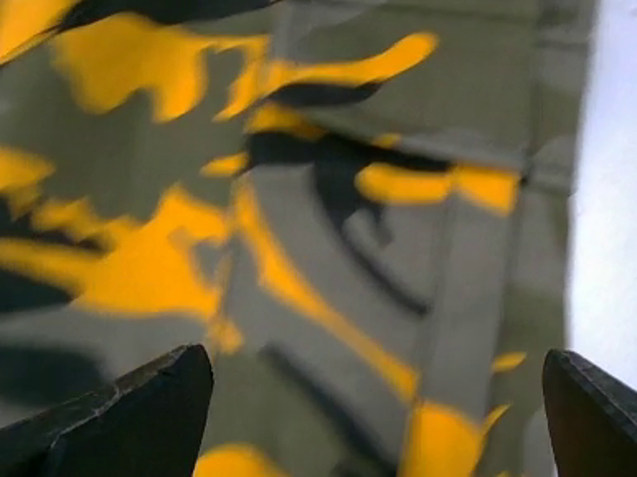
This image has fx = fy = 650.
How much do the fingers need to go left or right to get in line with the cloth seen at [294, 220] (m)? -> 0.033 meters left
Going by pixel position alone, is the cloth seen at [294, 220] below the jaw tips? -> No
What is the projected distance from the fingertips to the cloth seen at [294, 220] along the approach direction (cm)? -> About 8.8 centimeters
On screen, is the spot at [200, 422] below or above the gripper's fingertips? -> Below
